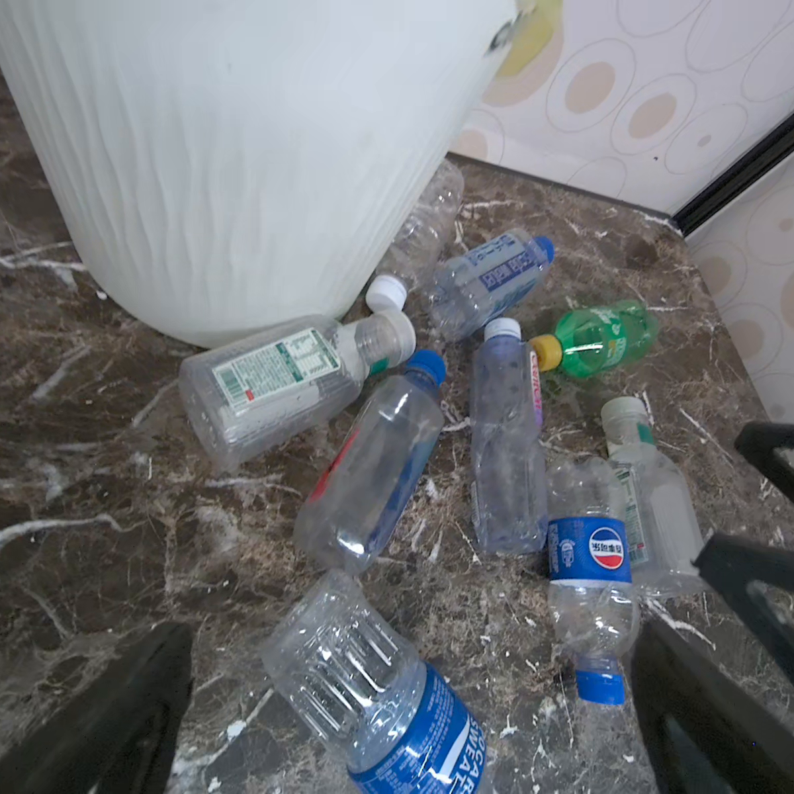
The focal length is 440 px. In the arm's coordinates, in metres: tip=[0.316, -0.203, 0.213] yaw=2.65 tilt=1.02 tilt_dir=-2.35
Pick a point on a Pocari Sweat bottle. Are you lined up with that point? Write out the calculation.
Pocari Sweat bottle: at (368, 696)
Spot straight below the gripper: (273, 653)
Offset right in the image ≈ 0.046 m
Offset up in the image ≈ -0.018 m
Image right, in the arm's axes = (cos(yaw), sin(yaw)) = (cos(2.65), sin(2.65)) = (-0.882, 0.472)
Image up, in the arm's axes = (-sin(yaw), cos(yaw)) = (-0.472, -0.882)
Move = offset right × image right + offset up × image up = 0.046 × (-0.882, 0.472) + (-0.018) × (-0.472, -0.882) = (-0.032, 0.038) m
Target = tip + move = (0.316, -0.203) + (-0.032, 0.038) = (0.284, -0.165) m
Distance to move = √((-0.032)² + 0.038²) = 0.050 m
Lined up (within 0.02 m)? 0.050 ≥ 0.02, so no
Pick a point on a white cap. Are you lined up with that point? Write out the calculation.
White cap: at (386, 293)
Spot straight below the gripper: (273, 653)
Offset right in the image ≈ 0.059 m
Offset up in the image ≈ 0.241 m
Image right, in the arm's axes = (cos(yaw), sin(yaw)) = (cos(2.65), sin(2.65)) = (-0.882, 0.472)
Image up, in the arm's axes = (-sin(yaw), cos(yaw)) = (-0.472, -0.882)
Move = offset right × image right + offset up × image up = 0.059 × (-0.882, 0.472) + 0.241 × (-0.472, -0.882) = (-0.166, -0.185) m
Target = tip + move = (0.316, -0.203) + (-0.166, -0.185) = (0.150, -0.388) m
Distance to move = √((-0.166)² + (-0.185)²) = 0.249 m
Lined up (within 0.02 m)? 0.249 ≥ 0.02, so no
